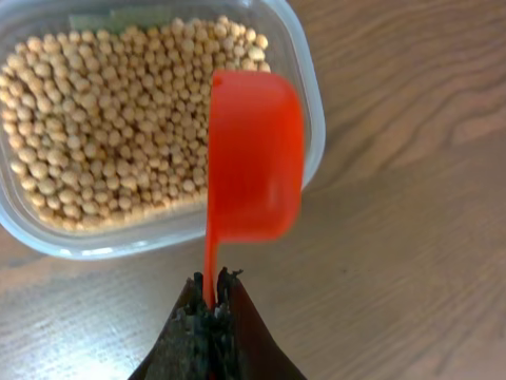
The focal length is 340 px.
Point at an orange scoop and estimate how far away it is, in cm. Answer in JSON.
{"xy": [256, 153], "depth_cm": 10.1}
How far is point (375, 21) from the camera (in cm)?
27.5
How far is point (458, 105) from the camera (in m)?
0.30
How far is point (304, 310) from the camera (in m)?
0.25
